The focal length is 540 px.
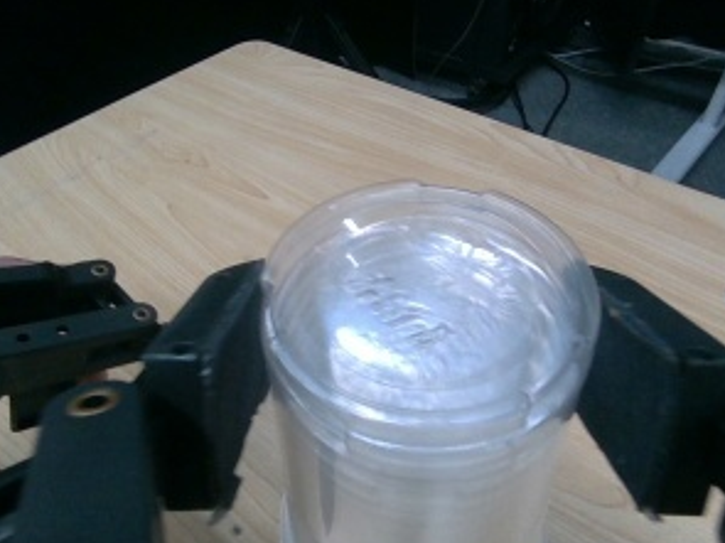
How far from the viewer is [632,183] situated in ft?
1.301

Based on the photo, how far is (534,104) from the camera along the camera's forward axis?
1.655 metres

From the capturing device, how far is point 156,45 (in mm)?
1151

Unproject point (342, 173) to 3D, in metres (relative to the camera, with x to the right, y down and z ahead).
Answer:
(-0.015, -0.077, 0.420)

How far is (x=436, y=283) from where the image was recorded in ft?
0.289

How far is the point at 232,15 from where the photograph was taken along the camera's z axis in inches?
50.29

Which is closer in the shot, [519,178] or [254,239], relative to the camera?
[254,239]

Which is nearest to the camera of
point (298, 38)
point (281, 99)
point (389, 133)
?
point (389, 133)

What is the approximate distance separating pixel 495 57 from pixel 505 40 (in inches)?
2.00

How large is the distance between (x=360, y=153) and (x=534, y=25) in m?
1.508

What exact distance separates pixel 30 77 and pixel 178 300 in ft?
2.949

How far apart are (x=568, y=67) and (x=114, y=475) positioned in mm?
1998

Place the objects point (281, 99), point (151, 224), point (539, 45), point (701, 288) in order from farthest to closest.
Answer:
point (539, 45), point (281, 99), point (151, 224), point (701, 288)

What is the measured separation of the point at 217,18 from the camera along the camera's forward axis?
1.246 metres

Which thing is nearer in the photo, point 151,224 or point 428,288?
point 428,288

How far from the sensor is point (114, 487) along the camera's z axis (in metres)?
0.053

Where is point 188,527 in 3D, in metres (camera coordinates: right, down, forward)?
(-0.079, 0.115, 0.238)

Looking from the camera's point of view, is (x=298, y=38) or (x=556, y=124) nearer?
(x=298, y=38)

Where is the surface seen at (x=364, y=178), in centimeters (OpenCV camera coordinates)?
(0.2, -7.2, 41.3)

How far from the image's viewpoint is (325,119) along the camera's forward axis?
1.565 feet

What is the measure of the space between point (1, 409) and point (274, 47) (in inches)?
17.69

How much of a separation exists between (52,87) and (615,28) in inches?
61.35

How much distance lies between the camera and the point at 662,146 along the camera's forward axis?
58.10 inches
